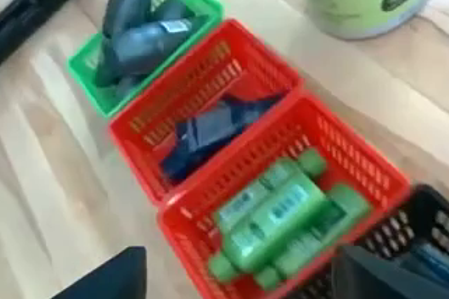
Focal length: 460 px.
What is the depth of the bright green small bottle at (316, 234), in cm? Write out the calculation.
Real size ≈ 9.4 cm
Edge pixels: (264, 287), (357, 194)
Size in pixels = √((357 − 264)² + (287 − 194)²) = 132 px
Depth = focal length × real size / size in pixels = 460 × 9.4 / 132 = 32.8 cm
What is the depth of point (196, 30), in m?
0.43
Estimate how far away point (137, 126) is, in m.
0.43
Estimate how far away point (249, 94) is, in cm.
43.4
